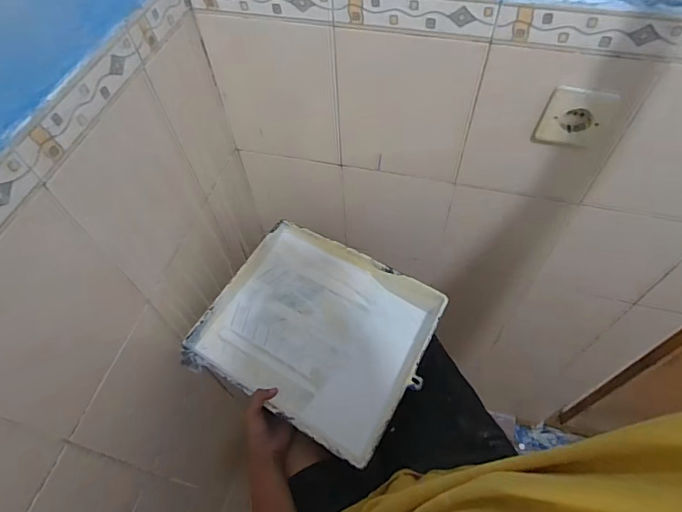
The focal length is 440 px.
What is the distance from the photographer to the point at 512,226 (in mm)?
806

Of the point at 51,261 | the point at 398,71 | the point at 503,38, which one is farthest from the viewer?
the point at 398,71

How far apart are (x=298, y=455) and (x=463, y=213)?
48.8 centimetres

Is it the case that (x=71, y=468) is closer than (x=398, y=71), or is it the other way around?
(x=71, y=468)

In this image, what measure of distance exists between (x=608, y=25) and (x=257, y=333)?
0.63m

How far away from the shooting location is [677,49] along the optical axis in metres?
0.48

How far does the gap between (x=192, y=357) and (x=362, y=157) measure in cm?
42.4

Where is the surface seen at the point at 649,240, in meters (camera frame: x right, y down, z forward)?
(0.572, -0.030, 0.814)

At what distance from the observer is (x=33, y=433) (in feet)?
1.55

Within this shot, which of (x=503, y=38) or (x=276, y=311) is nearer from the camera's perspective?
(x=503, y=38)

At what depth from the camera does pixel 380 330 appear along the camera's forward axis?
2.412ft

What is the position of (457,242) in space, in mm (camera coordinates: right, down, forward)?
(235, -26, 886)

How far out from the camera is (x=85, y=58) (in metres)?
0.45

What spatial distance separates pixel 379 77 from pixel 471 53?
13.3cm

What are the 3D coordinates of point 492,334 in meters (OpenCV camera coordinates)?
(0.396, 0.206, 1.151)

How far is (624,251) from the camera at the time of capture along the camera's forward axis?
2.823ft

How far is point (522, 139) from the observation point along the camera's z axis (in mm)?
636

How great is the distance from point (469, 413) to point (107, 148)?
1.989 ft

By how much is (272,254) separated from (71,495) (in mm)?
437

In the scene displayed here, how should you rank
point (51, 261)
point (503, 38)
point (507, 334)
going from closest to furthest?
point (51, 261)
point (503, 38)
point (507, 334)

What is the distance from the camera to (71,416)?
1.726 ft

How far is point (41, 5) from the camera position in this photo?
397 millimetres

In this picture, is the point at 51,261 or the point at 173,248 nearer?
the point at 51,261
